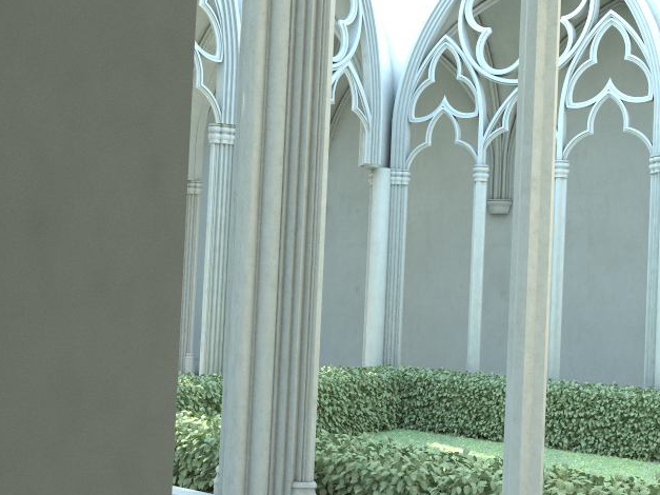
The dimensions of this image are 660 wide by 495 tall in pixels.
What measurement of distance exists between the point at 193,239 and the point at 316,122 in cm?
1253

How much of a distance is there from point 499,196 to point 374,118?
15.7 feet

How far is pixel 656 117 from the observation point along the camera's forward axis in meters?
12.8

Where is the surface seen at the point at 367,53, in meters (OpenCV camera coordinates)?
(0.59, -3.02, 14.62)

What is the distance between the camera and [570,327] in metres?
17.6

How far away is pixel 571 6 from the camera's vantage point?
1723 cm

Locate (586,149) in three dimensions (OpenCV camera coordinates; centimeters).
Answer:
(486, -186, 1770)

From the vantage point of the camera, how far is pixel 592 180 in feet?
57.8

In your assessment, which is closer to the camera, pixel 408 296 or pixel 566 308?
pixel 566 308

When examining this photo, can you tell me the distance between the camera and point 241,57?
5.83 metres

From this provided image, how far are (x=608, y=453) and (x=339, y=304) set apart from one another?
384 inches

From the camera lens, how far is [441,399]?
13.4 metres

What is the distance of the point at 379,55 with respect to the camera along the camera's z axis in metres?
14.7

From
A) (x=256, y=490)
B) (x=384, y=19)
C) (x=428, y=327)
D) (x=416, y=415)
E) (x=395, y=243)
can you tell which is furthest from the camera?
(x=428, y=327)

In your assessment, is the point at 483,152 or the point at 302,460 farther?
the point at 483,152

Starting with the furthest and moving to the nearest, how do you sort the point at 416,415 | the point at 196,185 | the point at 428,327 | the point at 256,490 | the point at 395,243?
the point at 428,327 → the point at 196,185 → the point at 395,243 → the point at 416,415 → the point at 256,490

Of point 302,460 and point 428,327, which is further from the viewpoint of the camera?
point 428,327

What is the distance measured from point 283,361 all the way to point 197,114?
42.5 feet

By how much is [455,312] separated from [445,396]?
5884 millimetres

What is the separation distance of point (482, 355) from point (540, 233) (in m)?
14.3

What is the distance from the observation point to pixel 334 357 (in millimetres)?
20761

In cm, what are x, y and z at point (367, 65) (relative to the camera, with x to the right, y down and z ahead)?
(59, -283, 1466)

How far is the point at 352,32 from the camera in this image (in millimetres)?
14397
